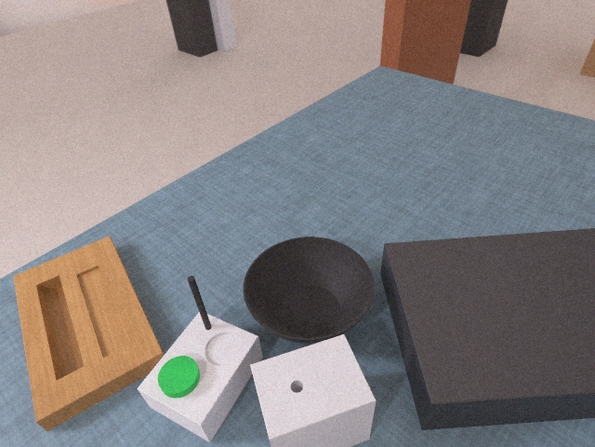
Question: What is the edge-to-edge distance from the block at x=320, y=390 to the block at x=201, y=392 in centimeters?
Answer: 2.2

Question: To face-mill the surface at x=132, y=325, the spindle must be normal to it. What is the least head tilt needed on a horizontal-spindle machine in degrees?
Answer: 90

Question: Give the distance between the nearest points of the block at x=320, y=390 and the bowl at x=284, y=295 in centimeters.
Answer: 1.4

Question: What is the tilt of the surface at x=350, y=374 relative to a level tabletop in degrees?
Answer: 0

